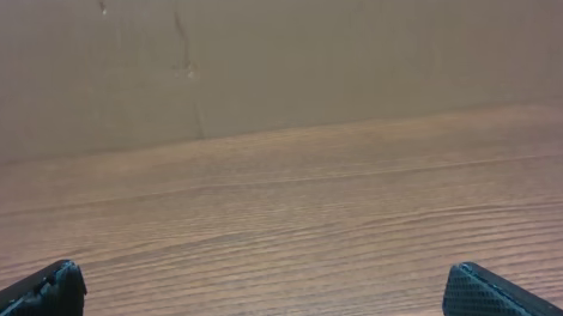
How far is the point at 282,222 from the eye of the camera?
42.2 cm

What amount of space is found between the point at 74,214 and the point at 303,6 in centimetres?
41.4

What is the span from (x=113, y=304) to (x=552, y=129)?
0.577 m

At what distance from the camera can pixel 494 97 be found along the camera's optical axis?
62.5cm

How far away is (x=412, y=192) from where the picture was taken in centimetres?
44.7

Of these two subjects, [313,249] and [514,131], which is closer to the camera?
[313,249]

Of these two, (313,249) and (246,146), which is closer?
(313,249)

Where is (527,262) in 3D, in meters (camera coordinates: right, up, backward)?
(0.207, -0.088, -0.338)

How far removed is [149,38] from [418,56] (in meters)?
0.403

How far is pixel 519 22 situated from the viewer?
0.569 meters

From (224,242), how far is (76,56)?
37.9 centimetres

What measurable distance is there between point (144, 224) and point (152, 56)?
0.860 ft

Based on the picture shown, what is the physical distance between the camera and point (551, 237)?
0.361 metres

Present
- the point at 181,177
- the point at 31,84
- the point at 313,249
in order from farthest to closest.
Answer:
the point at 31,84
the point at 181,177
the point at 313,249

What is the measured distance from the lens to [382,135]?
577 mm

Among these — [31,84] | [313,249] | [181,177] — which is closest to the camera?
[313,249]

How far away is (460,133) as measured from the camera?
0.558m

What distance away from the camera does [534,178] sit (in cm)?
44.3

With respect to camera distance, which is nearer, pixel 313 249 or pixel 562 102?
pixel 313 249

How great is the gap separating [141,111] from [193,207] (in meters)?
0.228

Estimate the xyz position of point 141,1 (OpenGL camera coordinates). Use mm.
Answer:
(-197, 221, -529)

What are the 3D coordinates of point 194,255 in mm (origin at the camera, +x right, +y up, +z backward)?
(-87, -97, -389)

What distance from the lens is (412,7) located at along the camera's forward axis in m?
0.552
